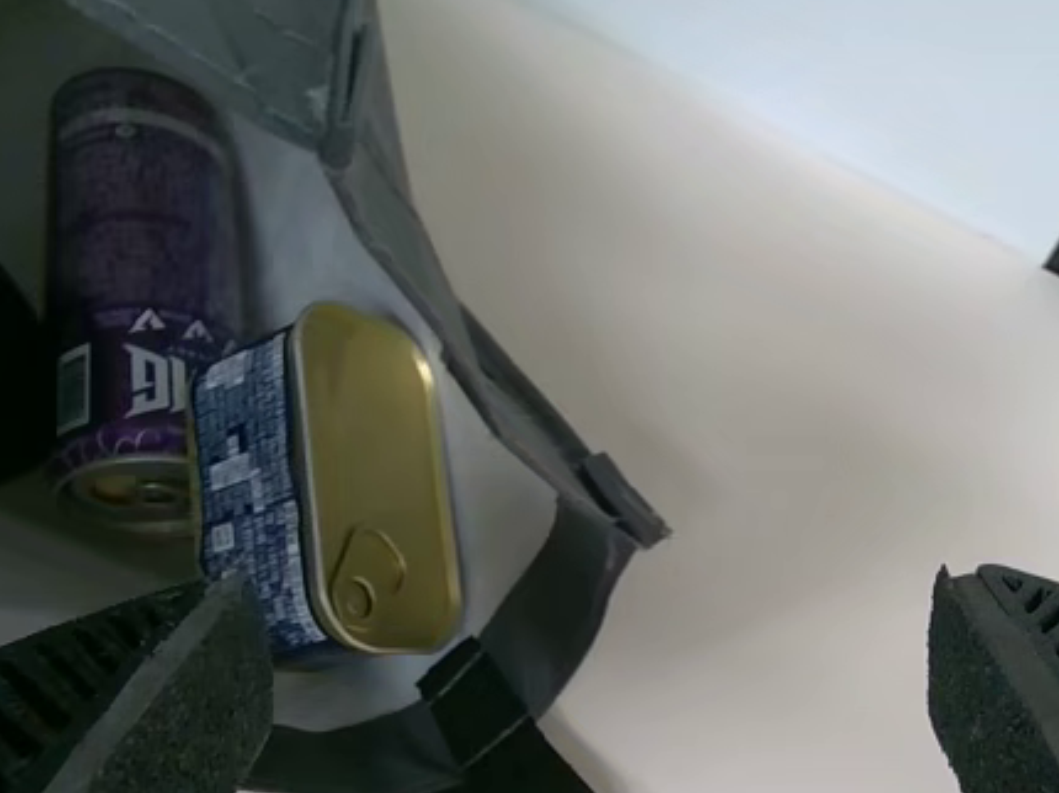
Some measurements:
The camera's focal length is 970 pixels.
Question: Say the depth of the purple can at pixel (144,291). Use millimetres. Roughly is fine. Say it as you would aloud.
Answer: Two hundred eighty-nine millimetres.

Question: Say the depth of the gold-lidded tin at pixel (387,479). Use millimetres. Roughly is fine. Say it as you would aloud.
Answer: Two hundred eighty-three millimetres.

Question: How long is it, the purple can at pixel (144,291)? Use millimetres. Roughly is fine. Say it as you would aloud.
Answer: One hundred fifty-four millimetres.

